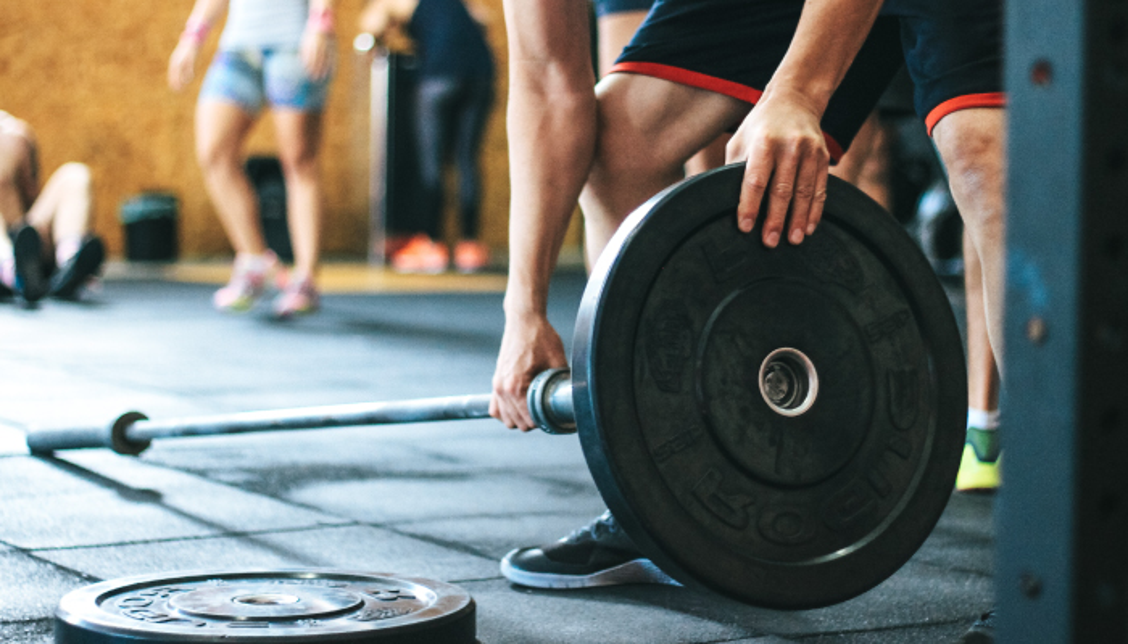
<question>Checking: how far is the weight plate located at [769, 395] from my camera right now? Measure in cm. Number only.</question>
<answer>222</answer>
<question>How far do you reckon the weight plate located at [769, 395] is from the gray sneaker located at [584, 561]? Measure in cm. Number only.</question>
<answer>52</answer>
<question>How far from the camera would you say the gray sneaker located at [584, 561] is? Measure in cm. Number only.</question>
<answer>264</answer>
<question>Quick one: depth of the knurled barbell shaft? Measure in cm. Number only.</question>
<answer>283</answer>
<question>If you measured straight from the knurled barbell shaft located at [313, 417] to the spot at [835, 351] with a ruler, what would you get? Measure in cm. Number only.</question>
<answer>90</answer>
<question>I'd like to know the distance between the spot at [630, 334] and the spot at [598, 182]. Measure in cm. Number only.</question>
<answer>64</answer>
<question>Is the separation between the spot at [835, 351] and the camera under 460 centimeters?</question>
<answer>yes</answer>
